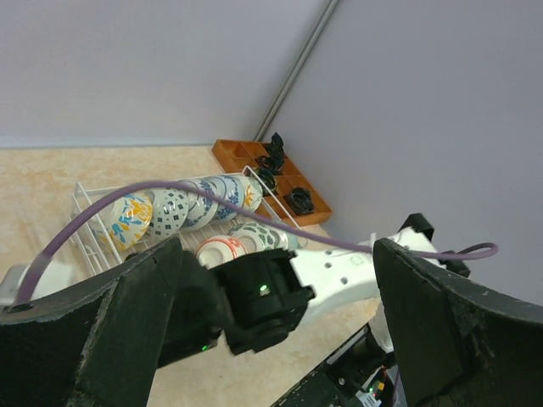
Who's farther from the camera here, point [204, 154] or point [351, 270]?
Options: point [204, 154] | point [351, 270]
point [204, 154]
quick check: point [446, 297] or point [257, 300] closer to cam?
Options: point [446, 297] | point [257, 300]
point [446, 297]
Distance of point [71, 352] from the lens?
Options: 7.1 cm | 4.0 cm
7.1 cm
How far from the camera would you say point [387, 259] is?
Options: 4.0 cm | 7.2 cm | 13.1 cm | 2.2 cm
13.1 cm
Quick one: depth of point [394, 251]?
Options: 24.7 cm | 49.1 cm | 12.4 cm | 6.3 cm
12.4 cm
